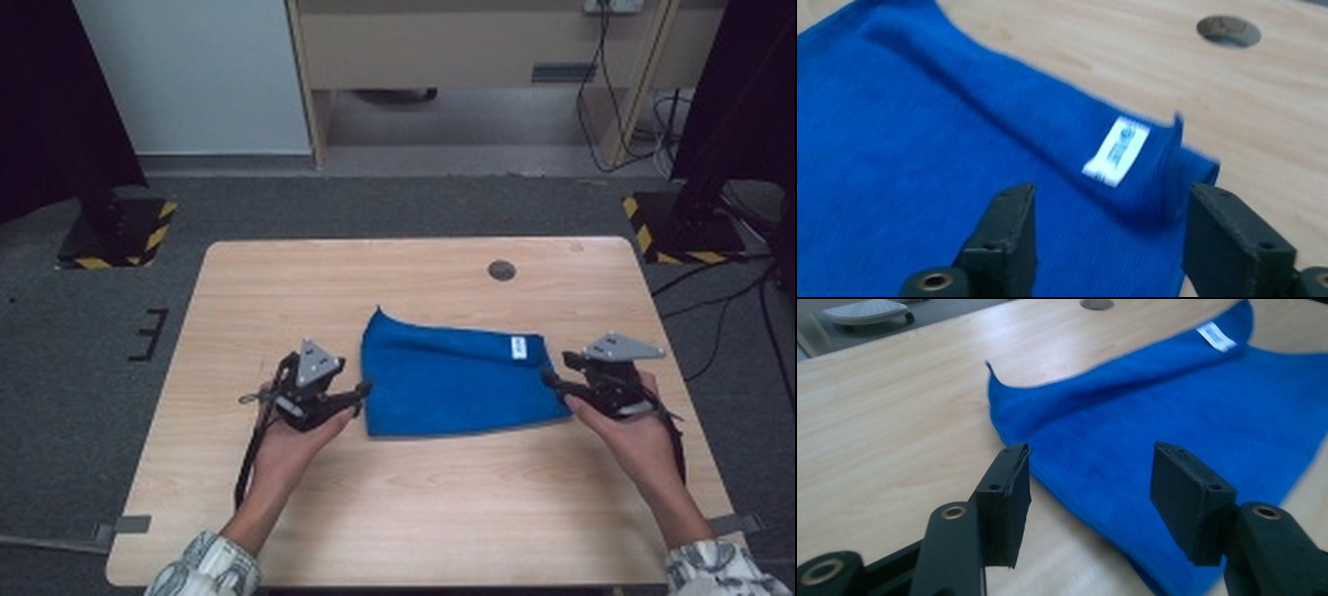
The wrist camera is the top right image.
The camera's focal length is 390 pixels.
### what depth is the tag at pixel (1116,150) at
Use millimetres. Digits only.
192

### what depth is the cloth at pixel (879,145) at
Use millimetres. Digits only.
221

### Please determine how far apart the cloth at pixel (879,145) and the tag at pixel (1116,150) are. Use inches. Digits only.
5.3

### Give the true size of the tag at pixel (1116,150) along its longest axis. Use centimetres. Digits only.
3.5

